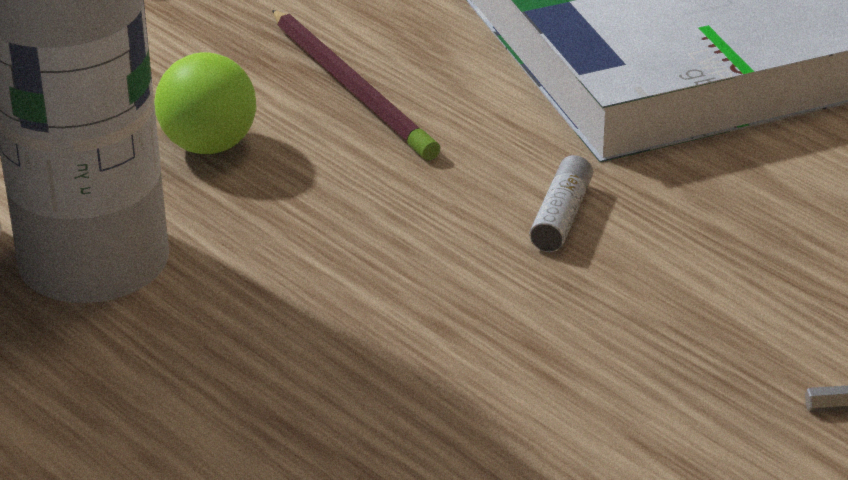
Find the distance between the battery at (561, 204) and the camera.
1. 84 centimetres 2. 123 centimetres
1. 84 centimetres
Tell me how far into the scene the pencil at (359, 87) sits, measured from the camera.
1. 49 centimetres 2. 93 centimetres
2. 93 centimetres
Is point (507, 62) further away from the camera than point (460, 299)?
1. No 2. Yes
2. Yes
Check whether the distance from the camera to the ball at (205, 103) exceeds 160 centimetres.
1. No 2. Yes
1. No
distance from camera to point (357, 214)?
1. 86 centimetres 2. 163 centimetres
1. 86 centimetres
need distance the pencil at (359, 87) to the battery at (561, 204)
1. 46 centimetres 2. 20 centimetres 3. 13 centimetres 4. 30 centimetres
3. 13 centimetres
